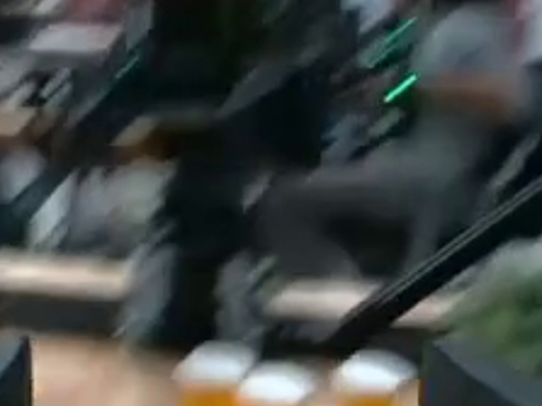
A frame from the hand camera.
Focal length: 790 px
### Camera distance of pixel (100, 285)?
804 mm or so.

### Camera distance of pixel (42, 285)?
786 mm or so.

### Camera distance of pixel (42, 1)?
4895 mm or so.

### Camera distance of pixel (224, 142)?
451 mm or so.

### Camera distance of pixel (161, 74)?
477 mm or so.

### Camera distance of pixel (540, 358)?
569 mm or so.

